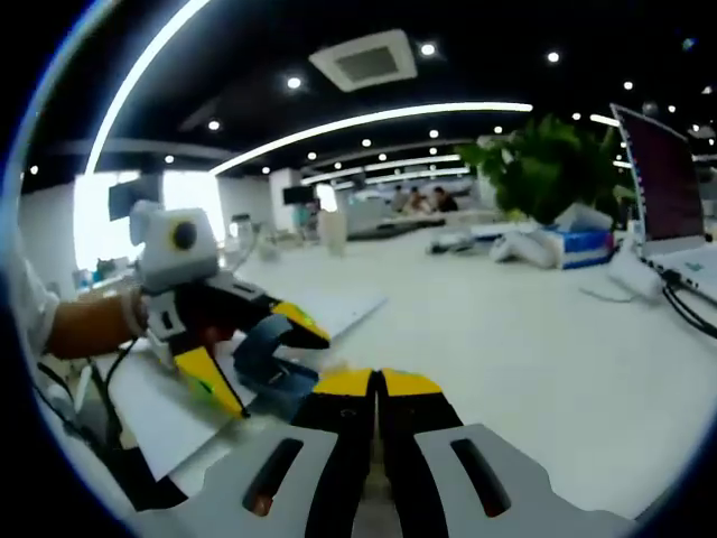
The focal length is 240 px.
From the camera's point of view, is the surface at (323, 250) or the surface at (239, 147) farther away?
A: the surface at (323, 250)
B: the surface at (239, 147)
B: the surface at (239, 147)
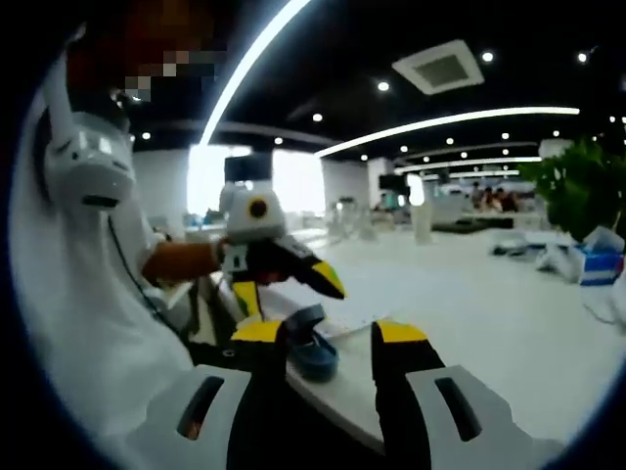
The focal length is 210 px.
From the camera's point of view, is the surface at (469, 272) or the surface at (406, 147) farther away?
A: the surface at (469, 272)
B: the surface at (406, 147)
B: the surface at (406, 147)
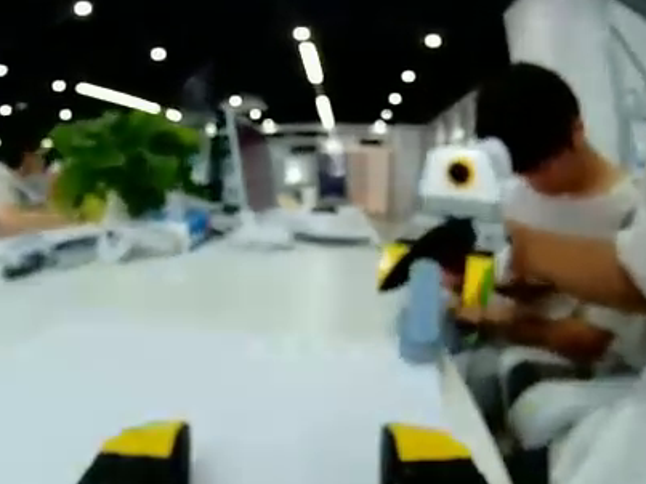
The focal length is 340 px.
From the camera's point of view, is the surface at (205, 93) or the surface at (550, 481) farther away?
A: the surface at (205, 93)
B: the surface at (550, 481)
A: the surface at (205, 93)
